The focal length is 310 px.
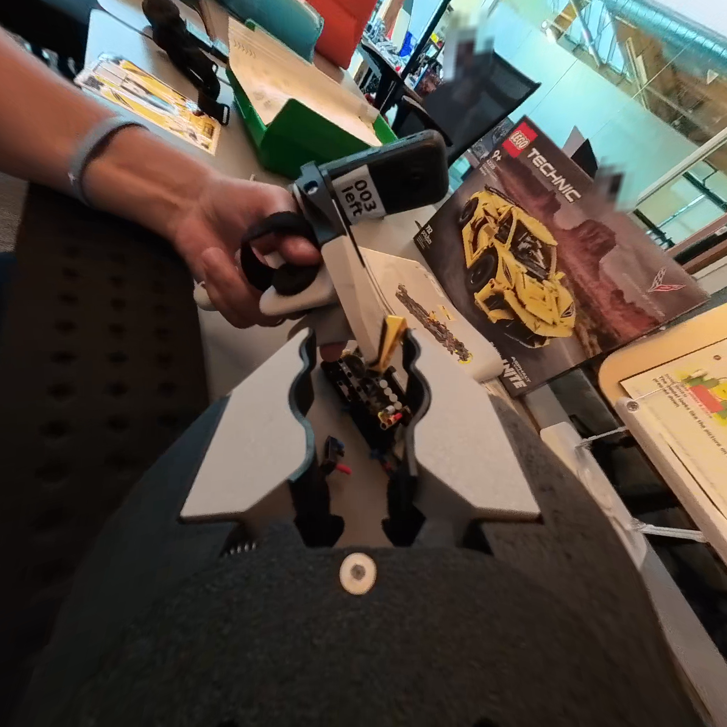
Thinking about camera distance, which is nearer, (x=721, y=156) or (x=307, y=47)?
(x=307, y=47)

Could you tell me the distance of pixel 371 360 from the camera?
0.13 meters

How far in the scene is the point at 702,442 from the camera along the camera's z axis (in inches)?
14.49

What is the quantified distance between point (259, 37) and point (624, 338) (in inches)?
27.15

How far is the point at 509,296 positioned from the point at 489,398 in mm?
484

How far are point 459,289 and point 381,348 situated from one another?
0.49 meters

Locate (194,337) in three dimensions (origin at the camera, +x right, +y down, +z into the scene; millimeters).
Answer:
(-125, -19, 225)

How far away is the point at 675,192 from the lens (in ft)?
10.55

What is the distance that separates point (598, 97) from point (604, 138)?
49.4 cm

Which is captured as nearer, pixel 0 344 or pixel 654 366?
pixel 0 344

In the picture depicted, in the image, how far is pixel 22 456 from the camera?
0.464 ft

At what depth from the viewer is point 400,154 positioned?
0.20m

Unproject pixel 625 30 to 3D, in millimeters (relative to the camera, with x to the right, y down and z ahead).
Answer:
(2976, -3783, 3461)

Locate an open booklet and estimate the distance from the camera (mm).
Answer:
(428,314), 496 mm

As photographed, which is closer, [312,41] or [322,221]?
[322,221]

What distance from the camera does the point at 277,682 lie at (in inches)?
1.54

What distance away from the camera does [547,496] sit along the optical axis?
65 mm

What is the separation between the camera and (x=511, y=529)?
2.35 inches
